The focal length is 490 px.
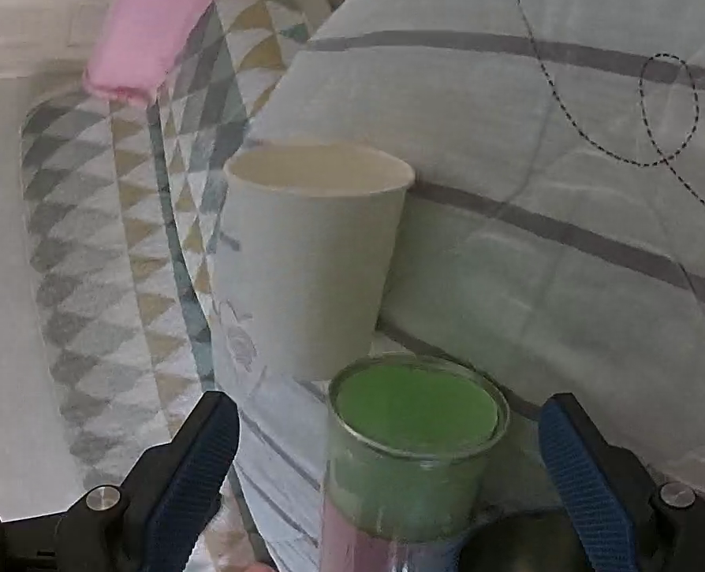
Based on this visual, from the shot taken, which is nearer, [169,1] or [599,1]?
[599,1]

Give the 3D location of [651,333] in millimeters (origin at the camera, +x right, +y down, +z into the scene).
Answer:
(94, 16, 132)

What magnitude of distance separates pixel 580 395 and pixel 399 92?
0.14 m

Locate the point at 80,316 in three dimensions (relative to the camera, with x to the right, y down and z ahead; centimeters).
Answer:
(-70.1, 8.1, 111.0)

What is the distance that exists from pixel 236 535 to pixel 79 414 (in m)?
0.50

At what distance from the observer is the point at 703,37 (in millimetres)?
100

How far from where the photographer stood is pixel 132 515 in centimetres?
7.1

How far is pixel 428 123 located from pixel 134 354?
1.14 meters

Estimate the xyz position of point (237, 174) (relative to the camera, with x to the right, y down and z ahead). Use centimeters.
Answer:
(-4.1, -4.0, 16.8)

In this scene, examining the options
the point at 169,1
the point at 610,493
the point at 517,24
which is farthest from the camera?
the point at 169,1

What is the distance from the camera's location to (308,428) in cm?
28.5

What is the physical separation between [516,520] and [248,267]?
147 millimetres

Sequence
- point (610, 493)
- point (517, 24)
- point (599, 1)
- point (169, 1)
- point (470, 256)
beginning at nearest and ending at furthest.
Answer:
1. point (610, 493)
2. point (599, 1)
3. point (517, 24)
4. point (470, 256)
5. point (169, 1)

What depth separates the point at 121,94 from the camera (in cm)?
123.6

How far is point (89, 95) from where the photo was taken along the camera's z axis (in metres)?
1.21

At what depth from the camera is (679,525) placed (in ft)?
0.20

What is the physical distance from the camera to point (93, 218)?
1.17 metres

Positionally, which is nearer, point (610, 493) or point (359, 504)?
point (610, 493)

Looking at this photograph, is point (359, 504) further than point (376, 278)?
No

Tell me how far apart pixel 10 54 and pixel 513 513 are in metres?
2.73

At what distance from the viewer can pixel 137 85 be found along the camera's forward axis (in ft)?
4.03

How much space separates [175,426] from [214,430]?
3.767ft

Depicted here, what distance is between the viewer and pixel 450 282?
190 mm
